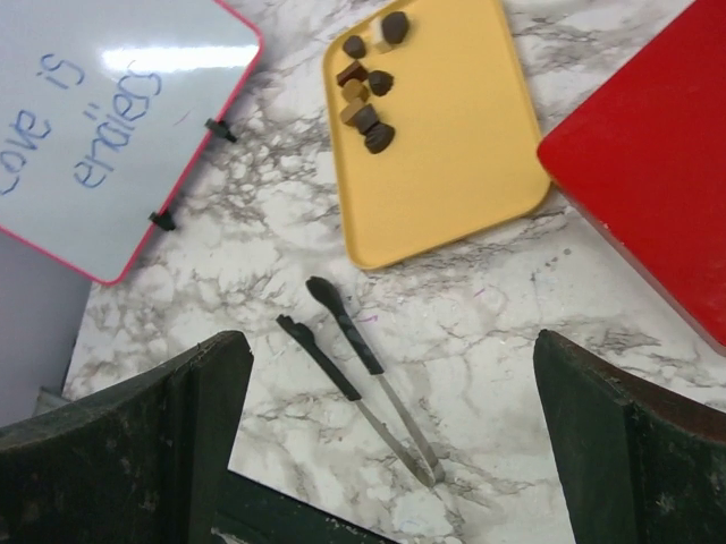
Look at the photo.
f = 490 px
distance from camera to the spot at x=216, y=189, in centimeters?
69 centimeters
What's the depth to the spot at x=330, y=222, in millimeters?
561 millimeters
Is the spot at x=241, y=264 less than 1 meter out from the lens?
yep
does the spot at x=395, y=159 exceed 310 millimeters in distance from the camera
yep
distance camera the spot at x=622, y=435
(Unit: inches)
3 inches
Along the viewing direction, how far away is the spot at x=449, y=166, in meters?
0.48 meters
